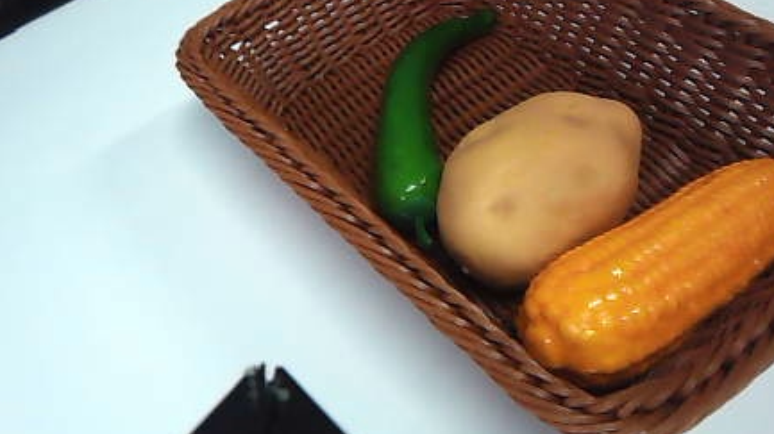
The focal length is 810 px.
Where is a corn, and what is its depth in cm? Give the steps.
Position in the image: (669, 270)
Edge pixels: (639, 214), (700, 322)
Span in the image = √((700 - 639)² + (322 - 214)²) = 124 px
True span ≈ 4.3 cm
Distance = focal length × true span / span in the image = 810 × 4.3 / 124 = 28.1 cm
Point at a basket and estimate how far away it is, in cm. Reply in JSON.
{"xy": [299, 43], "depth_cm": 43.9}
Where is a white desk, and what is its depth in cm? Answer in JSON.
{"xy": [6, 267], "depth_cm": 43.2}
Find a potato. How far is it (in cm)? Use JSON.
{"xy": [538, 181], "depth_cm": 30.1}
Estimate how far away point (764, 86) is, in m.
0.340
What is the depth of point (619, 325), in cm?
27.0
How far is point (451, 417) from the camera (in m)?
0.326
